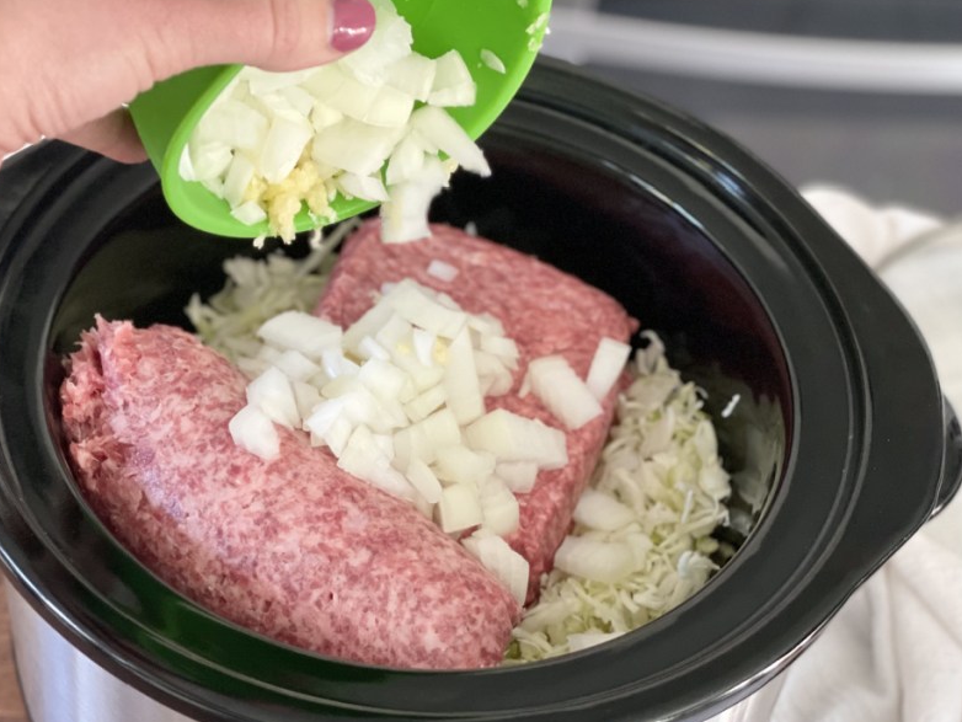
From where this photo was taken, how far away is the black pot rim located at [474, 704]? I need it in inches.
22.2 inches or so.
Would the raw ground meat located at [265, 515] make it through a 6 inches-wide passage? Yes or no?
Yes.
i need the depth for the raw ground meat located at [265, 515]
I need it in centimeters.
I'd estimate 64.3 centimeters.
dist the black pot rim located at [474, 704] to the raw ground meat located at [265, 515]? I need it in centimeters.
~11.3 centimeters
